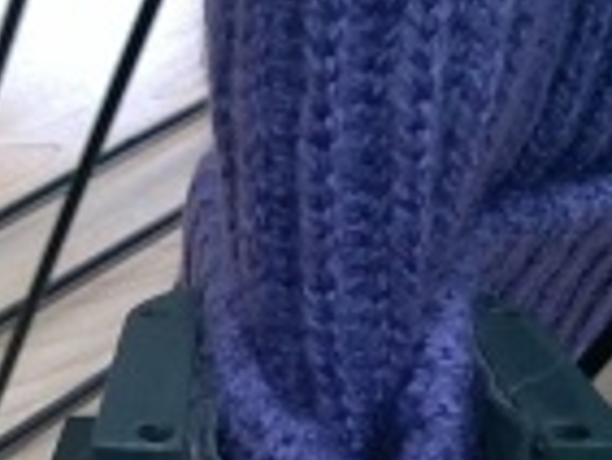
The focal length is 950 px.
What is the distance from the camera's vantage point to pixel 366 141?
0.256 ft

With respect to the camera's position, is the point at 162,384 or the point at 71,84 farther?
the point at 71,84

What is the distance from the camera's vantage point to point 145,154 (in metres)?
0.294

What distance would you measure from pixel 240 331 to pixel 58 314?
0.174m

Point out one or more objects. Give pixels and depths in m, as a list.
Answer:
- knit [523,54]: 0.081 m

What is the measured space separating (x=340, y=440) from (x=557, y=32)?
1.64 inches

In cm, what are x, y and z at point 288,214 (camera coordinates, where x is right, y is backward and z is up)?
(-0.2, -8.1, 0.1)

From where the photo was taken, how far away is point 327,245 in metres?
0.081

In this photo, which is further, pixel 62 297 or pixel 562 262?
pixel 62 297

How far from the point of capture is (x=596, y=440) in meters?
0.073

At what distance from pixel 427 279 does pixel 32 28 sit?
0.273m

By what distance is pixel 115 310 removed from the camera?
25.4 centimetres

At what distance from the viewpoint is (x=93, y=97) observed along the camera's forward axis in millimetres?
307

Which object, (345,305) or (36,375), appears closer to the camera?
(345,305)

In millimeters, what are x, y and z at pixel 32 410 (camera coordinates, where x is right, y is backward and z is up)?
(-69, -231, -46)

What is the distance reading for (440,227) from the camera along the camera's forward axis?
8.3 cm

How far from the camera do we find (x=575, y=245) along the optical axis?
0.103 meters
